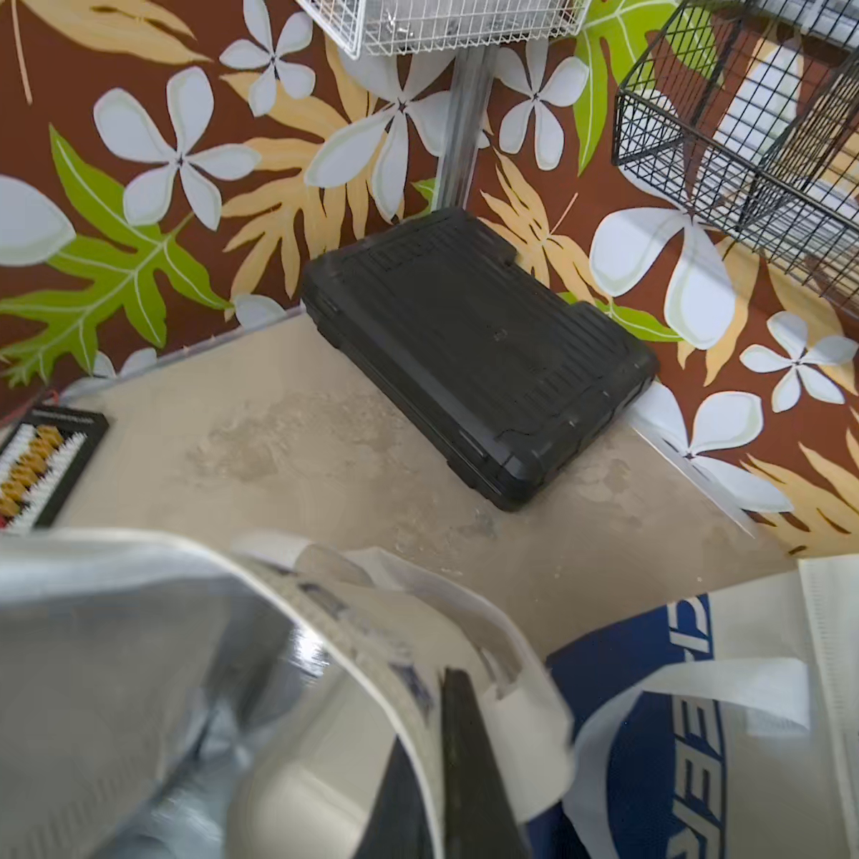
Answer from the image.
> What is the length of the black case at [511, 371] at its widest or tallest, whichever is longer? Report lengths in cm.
It's 35.5 cm long.
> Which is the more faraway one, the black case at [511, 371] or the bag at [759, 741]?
The black case is the farther one.
